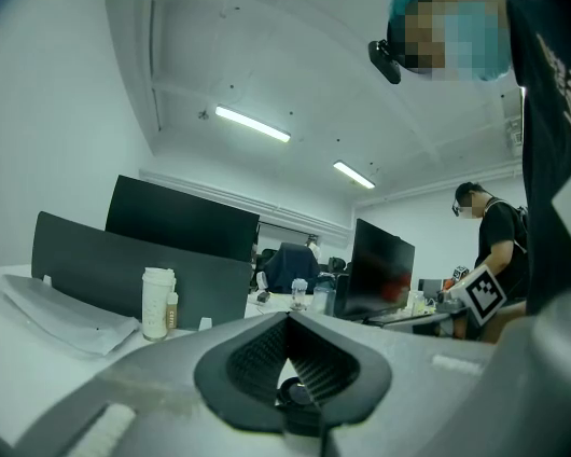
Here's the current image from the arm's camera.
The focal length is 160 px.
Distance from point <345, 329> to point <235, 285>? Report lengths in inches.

18.4in

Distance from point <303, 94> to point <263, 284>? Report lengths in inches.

101.9in

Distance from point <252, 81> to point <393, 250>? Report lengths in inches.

107.1in

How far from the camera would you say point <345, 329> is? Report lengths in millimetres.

84mm

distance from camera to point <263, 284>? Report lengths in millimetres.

1146mm

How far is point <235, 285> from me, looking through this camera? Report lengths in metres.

0.492m

